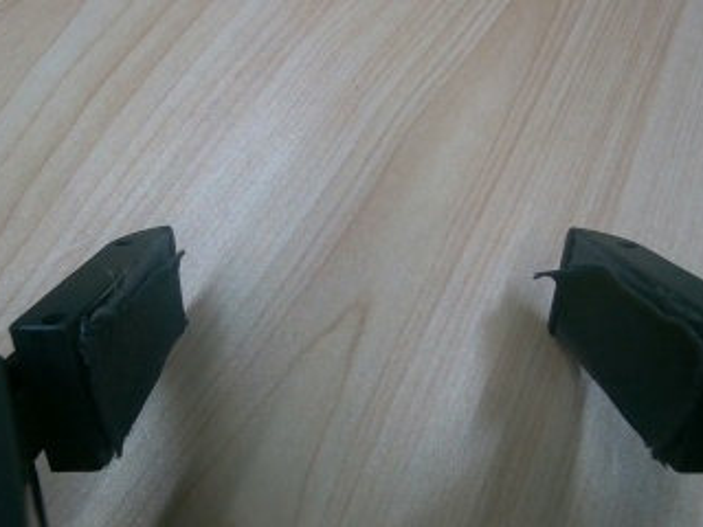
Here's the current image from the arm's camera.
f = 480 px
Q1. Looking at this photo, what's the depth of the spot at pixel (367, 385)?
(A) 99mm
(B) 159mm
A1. A

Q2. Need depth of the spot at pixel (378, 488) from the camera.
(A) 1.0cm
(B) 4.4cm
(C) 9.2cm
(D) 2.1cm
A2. C

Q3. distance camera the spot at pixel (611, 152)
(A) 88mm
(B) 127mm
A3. B

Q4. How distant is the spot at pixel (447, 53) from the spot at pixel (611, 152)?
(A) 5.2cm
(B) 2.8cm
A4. A

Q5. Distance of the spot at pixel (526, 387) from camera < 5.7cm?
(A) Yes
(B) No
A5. B

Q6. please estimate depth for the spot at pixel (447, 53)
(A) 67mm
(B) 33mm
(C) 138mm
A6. C

